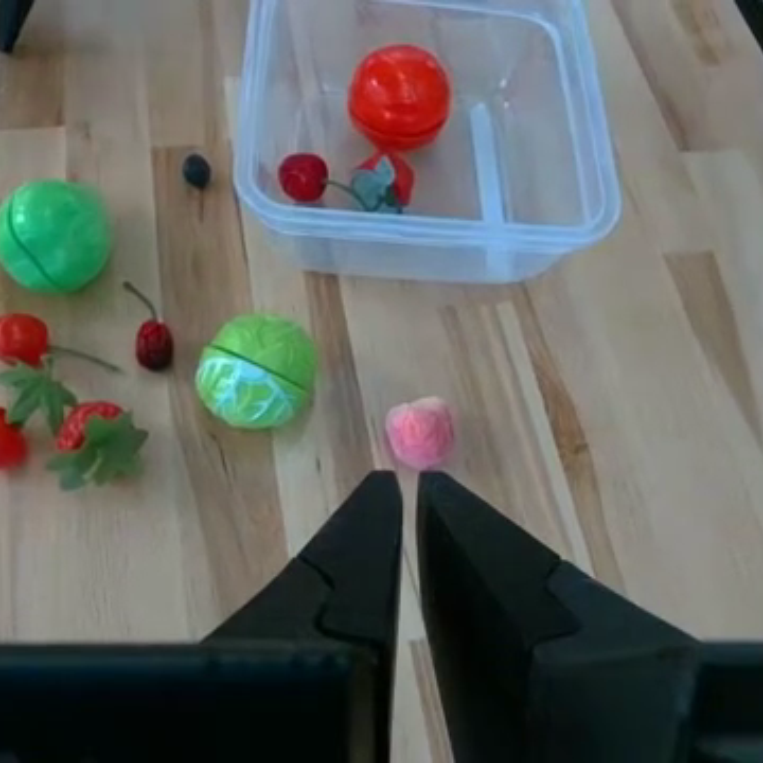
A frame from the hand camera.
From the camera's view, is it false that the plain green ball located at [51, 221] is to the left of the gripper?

no

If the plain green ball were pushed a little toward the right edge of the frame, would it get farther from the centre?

no

